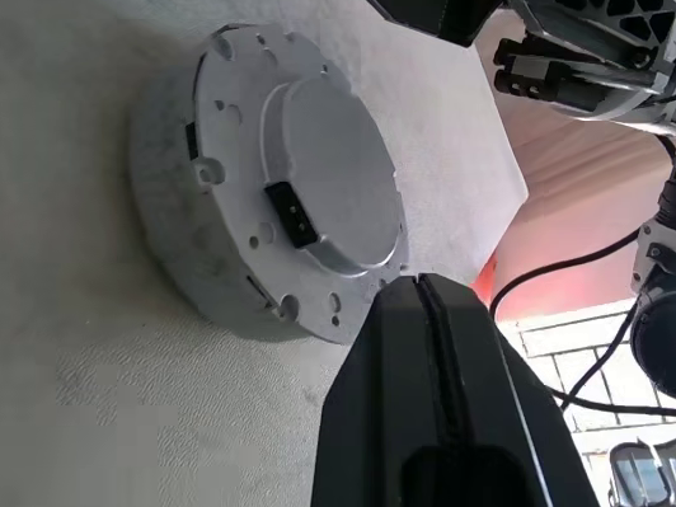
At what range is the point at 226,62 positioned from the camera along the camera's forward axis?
156 millimetres

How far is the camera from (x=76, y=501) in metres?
0.12

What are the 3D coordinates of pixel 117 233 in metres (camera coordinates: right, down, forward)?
(-0.064, -0.006, 0.146)

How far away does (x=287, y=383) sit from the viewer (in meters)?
0.19

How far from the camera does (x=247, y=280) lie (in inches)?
5.78

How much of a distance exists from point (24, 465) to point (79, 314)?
0.122ft

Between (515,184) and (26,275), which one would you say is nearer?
(26,275)

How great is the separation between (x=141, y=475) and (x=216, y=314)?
51 mm

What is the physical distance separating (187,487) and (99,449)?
2.9cm

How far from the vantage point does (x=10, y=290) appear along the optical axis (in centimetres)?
12.1

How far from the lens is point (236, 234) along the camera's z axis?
14.1cm

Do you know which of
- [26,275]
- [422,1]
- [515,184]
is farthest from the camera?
[515,184]

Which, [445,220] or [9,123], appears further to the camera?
[445,220]

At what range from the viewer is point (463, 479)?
58mm

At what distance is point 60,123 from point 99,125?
0.44 inches

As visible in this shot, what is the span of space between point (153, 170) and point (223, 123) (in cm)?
2.5

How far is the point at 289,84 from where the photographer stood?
0.568 ft

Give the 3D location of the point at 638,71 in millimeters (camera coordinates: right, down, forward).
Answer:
(95, -58, 150)

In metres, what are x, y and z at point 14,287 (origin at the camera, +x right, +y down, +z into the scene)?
(-0.078, 0.008, 0.121)

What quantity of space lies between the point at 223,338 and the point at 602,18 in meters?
0.15

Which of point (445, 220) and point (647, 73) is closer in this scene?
point (647, 73)

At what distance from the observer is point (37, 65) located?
0.469ft

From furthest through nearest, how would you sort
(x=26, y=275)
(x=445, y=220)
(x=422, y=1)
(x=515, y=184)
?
(x=515, y=184)
(x=445, y=220)
(x=422, y=1)
(x=26, y=275)
